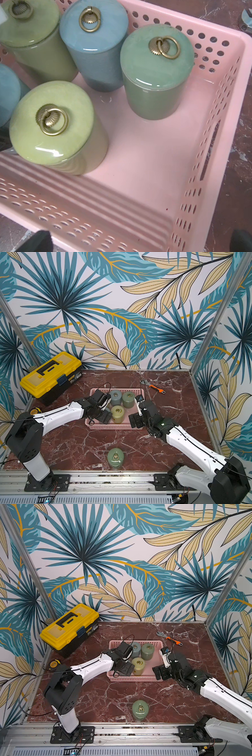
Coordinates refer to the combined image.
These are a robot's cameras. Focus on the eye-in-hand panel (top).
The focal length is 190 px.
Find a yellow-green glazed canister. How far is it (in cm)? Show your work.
Position in the image: (56, 128)
Opposite edges: (49, 166), (74, 84)
Size in the image = sqrt((74 - 49)**2 + (166 - 84)**2) = 86 px
Real size ~ 7.7 cm
Distance = focal length * real size / size in the image = 190 * 7.7 / 86 = 17.0 cm
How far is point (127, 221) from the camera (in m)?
0.23
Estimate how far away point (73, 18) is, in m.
0.21
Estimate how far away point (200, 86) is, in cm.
28.4
